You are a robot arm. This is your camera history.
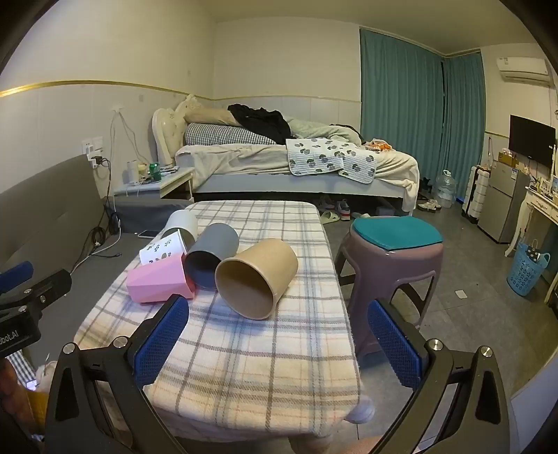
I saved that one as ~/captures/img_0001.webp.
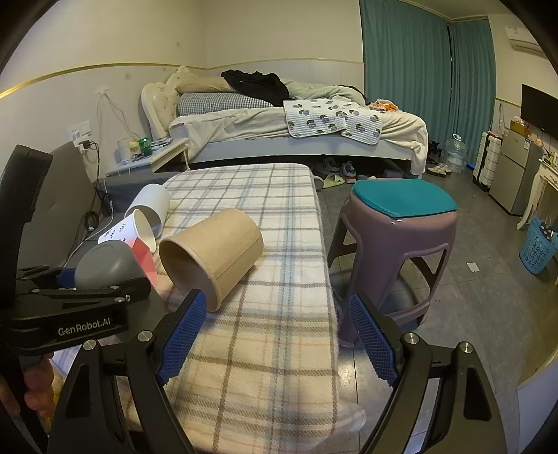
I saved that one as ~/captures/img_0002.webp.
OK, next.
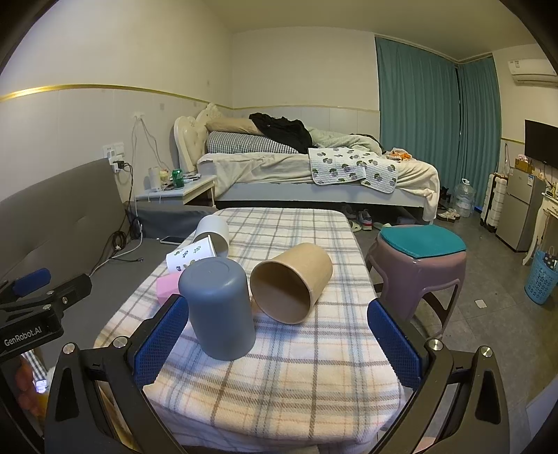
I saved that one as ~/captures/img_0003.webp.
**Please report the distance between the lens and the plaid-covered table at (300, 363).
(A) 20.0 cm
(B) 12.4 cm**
A

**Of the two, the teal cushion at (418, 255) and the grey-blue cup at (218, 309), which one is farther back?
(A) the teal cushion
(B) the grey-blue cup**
A

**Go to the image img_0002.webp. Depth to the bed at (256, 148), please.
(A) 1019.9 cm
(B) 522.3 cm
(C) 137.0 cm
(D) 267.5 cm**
C

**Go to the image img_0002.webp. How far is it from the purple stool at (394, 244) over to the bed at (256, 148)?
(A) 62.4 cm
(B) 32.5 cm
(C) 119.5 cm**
C

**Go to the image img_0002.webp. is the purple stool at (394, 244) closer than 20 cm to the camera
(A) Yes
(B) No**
B

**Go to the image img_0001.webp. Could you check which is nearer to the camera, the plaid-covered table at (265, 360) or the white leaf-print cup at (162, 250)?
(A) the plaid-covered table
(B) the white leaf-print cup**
A

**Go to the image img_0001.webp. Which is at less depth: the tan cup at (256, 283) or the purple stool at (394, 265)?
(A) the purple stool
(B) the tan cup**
B

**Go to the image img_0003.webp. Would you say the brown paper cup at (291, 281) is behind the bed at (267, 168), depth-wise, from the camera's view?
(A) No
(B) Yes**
A

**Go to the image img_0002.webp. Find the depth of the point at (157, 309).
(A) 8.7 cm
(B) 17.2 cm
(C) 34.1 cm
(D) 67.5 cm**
B

